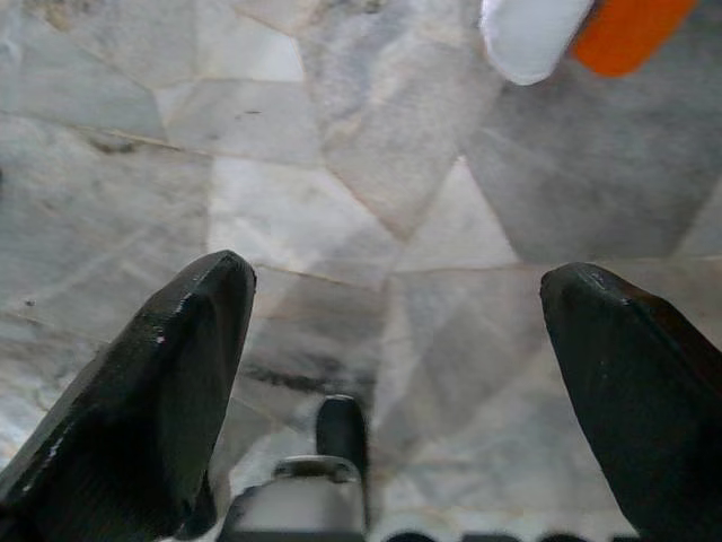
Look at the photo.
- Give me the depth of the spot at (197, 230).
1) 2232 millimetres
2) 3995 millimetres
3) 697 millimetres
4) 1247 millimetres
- 3
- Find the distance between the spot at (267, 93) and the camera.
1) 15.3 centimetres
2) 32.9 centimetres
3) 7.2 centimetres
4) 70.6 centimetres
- 4
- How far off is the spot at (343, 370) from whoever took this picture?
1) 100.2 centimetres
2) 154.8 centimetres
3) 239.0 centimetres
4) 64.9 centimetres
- 4
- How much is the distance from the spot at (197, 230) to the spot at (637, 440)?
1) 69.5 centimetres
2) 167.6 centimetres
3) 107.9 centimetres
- 1
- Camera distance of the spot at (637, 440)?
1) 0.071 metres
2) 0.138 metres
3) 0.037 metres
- 1
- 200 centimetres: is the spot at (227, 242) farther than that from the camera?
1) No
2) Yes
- 1
